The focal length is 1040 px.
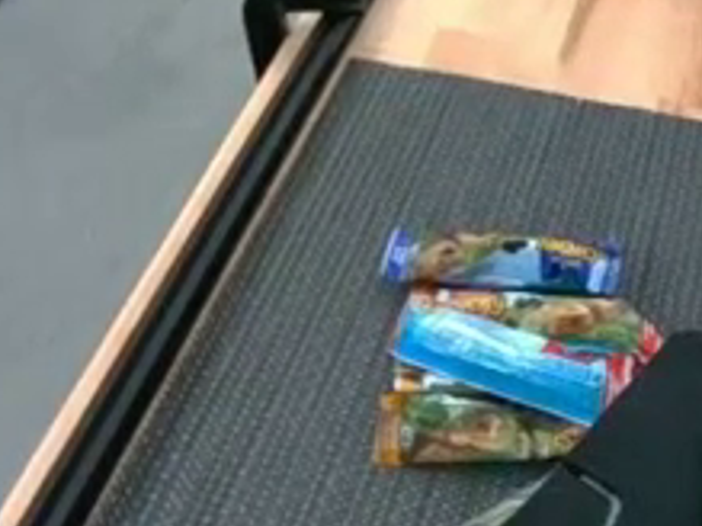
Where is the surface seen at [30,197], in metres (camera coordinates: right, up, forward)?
(-0.491, 0.110, 1.837)

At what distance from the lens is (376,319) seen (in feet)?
1.925

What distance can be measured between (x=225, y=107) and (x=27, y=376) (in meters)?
0.557

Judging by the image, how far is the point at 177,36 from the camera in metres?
2.037

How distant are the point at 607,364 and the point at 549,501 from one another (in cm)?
44.4

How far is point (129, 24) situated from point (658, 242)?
1.659 metres

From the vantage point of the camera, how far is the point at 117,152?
6.139ft

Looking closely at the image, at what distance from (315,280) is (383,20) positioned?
22.2cm

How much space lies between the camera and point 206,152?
183.8cm

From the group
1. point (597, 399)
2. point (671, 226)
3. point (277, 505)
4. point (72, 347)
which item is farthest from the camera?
point (72, 347)

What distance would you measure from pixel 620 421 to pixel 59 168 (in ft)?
6.101

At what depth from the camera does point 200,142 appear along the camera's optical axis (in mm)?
1857

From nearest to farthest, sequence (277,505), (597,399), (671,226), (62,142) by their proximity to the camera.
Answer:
(597,399) → (277,505) → (671,226) → (62,142)

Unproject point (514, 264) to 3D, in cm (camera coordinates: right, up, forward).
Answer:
(9.0, -0.1, 57.0)

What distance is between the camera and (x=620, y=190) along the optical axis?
615 millimetres

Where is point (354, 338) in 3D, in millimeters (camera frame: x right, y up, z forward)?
(4, -40, 580)

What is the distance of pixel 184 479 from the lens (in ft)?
1.793

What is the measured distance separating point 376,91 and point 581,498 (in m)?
0.637

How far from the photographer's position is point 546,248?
0.563 meters

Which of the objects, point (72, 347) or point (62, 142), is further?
point (62, 142)

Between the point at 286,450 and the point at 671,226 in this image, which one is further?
the point at 671,226

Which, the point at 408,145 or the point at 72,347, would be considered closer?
the point at 408,145

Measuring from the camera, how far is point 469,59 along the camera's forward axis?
700 mm
